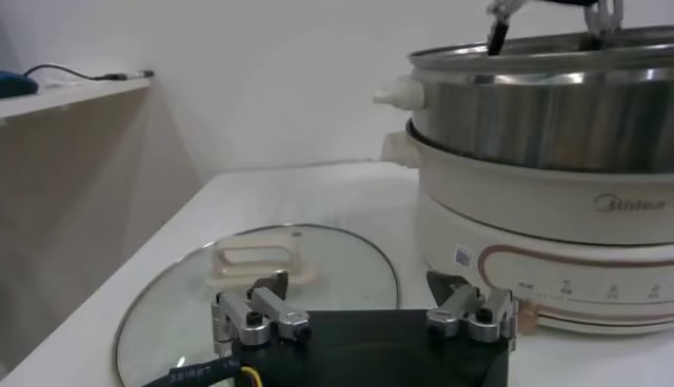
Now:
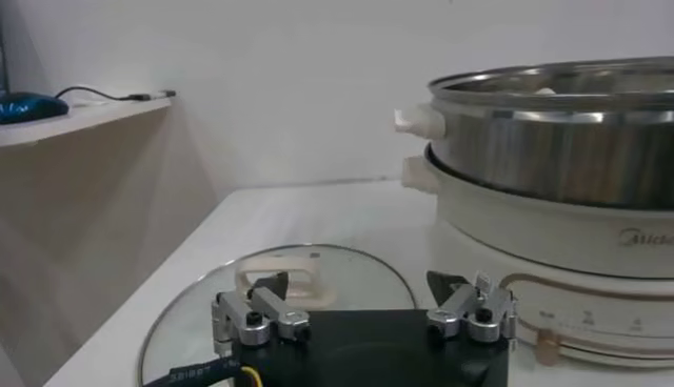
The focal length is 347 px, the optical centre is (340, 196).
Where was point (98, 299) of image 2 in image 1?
[78, 286]
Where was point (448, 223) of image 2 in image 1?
[429, 198]
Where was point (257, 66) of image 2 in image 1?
[238, 44]
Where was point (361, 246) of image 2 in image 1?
[344, 226]
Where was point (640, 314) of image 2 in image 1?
[617, 282]
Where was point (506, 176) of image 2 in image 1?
[486, 144]
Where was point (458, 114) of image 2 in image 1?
[438, 82]
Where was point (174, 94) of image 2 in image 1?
[152, 74]
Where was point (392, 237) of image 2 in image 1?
[375, 216]
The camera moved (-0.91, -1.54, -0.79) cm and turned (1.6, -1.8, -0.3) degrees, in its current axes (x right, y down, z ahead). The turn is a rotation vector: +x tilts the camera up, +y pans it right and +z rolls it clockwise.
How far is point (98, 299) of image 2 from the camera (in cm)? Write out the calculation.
Match in image 1: (78, 286)
Lens distortion: small
Without the rotation = (78, 286) rotated by (-1.6, 1.8, 0.3) degrees = (92, 293)
Parallax in x = 92 - 98 = -6 px, too small to triangulate
Estimated depth ~ 88.6 cm
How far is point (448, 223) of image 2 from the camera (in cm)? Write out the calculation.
Match in image 1: (429, 198)
Lens distortion: small
Without the rotation = (429, 198) rotated by (-1.6, 1.8, 0.3) degrees = (441, 208)
Parallax in y = 208 - 223 = -15 px
Pixels from centre = 208 - 196 = 12 px
Depth = (focal length * move down - pixels from centre * move ahead) / parallax = (347 * (-1.54) - 12 * (-0.79)) / (-15) = (-534.38 - (-9.48)) / (-15) = -524.9 / (-15) = 35.0 cm
